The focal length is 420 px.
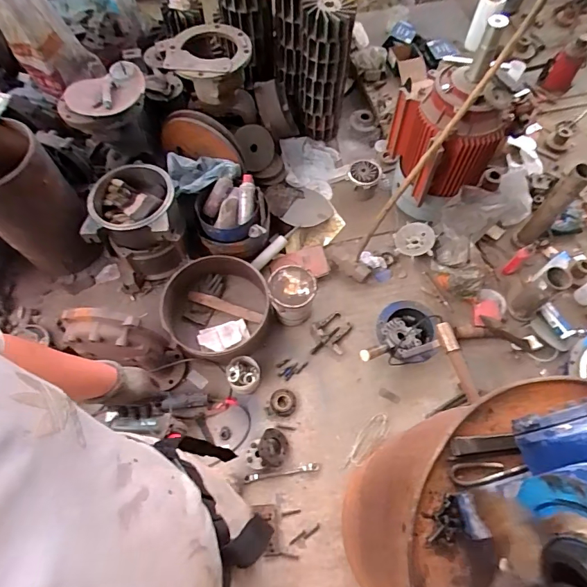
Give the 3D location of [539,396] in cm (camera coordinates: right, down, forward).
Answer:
(42.2, 17.6, 71.8)

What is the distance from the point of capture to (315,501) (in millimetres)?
1474

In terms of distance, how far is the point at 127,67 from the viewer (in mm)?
1714

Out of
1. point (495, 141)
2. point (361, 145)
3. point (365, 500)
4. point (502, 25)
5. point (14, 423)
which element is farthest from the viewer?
point (361, 145)

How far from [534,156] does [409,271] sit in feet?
2.942

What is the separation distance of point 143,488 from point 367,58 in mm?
2321

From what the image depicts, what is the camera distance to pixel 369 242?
1909mm

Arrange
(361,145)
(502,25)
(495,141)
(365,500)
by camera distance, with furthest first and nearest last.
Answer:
1. (361,145)
2. (495,141)
3. (502,25)
4. (365,500)

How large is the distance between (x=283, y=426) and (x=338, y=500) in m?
0.316

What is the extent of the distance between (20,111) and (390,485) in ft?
7.547

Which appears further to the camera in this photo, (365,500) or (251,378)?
(251,378)

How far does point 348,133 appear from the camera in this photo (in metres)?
2.201

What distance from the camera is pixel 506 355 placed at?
66.82 inches

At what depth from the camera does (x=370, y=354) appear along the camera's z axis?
1496mm

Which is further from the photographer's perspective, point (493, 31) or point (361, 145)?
point (361, 145)

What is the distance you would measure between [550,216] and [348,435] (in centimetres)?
119.0

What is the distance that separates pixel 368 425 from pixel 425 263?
737mm

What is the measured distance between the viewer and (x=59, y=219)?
5.307 ft

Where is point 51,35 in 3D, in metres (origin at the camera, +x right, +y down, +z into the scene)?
(-1.050, -1.119, 1.806)

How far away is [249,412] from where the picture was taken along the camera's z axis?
5.197 feet

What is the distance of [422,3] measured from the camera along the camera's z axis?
2329 millimetres

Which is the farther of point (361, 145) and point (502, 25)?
point (361, 145)

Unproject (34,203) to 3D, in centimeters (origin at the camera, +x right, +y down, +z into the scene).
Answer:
(-96.5, -33.5, 155.0)
